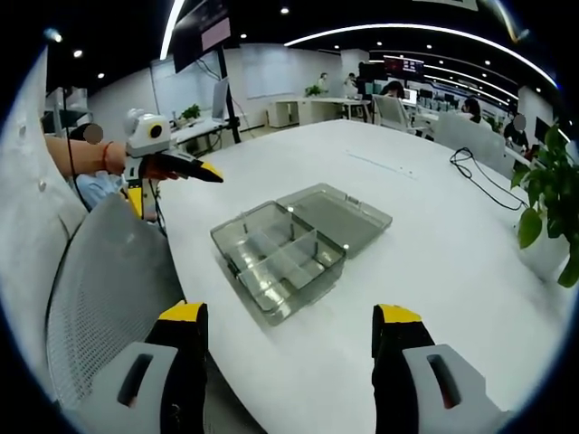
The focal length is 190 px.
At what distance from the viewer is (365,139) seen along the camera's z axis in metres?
0.722

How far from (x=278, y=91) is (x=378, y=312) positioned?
556.3 centimetres

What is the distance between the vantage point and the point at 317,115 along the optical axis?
3538mm

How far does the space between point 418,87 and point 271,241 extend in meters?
6.748

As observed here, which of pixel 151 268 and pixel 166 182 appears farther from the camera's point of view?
pixel 166 182

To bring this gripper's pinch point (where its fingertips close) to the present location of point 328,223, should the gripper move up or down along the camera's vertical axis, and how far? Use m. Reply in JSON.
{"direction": "up", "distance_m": 0.058}

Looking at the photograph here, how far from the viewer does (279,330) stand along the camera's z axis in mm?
188

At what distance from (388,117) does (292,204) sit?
1991 mm

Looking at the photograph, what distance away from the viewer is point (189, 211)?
403 millimetres

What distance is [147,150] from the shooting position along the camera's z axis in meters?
0.215

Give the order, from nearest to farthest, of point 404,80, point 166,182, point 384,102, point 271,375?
1. point 271,375
2. point 166,182
3. point 384,102
4. point 404,80

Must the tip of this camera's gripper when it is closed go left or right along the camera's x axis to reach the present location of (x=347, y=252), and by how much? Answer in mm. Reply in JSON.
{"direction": "right", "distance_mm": 64}

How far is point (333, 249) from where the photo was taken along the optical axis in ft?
0.746

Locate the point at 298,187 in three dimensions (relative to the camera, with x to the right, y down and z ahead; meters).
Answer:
(0.018, -0.077, 0.430)

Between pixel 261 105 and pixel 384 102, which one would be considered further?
pixel 261 105

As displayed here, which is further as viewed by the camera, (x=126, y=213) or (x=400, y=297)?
(x=126, y=213)

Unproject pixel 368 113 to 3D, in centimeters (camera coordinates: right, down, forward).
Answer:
(169.6, -233.1, 341.1)

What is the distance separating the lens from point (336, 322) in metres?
0.189

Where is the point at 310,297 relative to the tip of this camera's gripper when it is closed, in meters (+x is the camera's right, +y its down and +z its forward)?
(0.020, 0.026, 0.081)

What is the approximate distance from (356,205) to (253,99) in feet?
16.687

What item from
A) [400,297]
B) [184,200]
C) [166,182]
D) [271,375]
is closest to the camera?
[271,375]

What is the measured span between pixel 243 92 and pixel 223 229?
5.068 metres

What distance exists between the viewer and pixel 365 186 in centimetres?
41.0

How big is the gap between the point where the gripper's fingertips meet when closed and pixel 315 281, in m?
0.068

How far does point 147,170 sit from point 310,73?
6.126m

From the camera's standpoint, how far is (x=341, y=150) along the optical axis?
61.4 cm

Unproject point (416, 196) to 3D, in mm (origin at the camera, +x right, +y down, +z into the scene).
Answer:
(286, -56, 363)
